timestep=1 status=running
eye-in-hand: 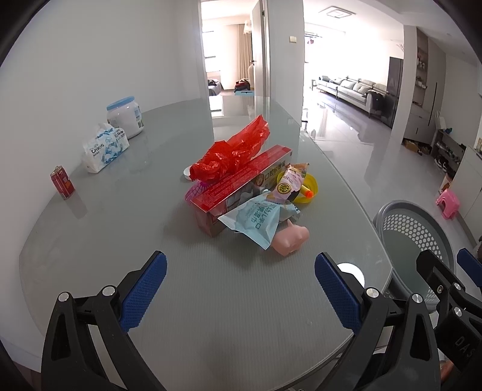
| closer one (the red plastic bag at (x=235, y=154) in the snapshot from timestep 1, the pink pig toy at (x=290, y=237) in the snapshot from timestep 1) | pink pig toy |
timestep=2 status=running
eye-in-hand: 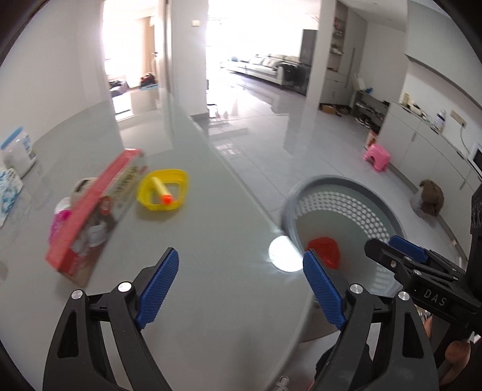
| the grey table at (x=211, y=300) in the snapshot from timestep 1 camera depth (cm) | 19.7 |
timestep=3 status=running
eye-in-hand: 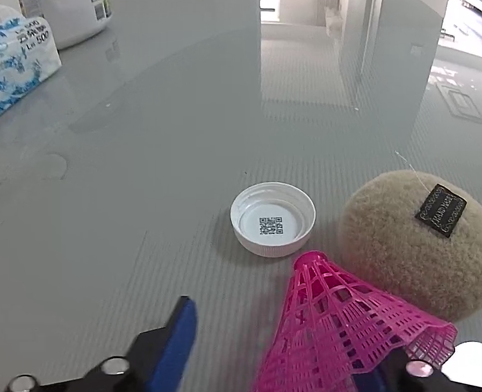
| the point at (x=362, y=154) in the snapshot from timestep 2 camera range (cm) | 196.2 |
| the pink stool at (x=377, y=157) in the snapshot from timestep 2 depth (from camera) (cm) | 169.8 |
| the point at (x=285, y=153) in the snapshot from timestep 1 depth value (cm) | 32.2 |
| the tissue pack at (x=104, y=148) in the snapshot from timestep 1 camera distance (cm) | 44.9 |
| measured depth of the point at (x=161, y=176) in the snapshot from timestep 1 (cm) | 40.0 |
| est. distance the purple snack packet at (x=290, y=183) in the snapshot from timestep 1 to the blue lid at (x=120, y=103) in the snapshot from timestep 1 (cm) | 71.6 |
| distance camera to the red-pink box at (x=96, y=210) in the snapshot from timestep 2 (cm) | 16.8 |
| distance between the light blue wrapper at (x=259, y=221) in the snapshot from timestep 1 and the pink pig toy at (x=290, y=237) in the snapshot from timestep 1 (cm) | 4.6 |
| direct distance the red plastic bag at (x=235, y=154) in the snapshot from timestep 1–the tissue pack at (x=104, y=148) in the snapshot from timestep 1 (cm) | 46.9 |
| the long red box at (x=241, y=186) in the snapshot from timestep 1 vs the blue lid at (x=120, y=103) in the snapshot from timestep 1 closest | long red box |
